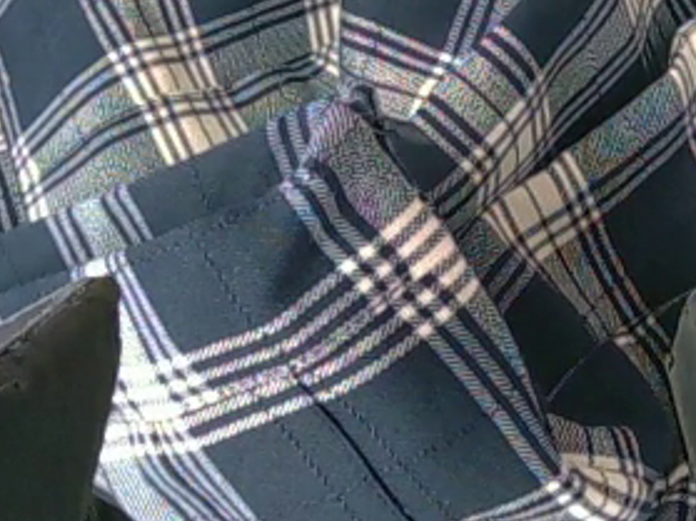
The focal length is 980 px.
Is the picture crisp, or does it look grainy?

It looks grainy and a bit soft, with speckled color noise in the lighter areas.

Could you work out the distance between the point at 602,442 and the point at 612,168, in cm?

About 10.7 centimetres

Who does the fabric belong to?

The photo can't tell me that.

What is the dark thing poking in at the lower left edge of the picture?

It looks like one of the gripper's dark fingers.

Give the depth of the point at 602,442 relative to the camera. Report lengths in cm.

About 23.6 centimetres

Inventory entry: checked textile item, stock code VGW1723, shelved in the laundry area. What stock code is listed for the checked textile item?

VGW1723

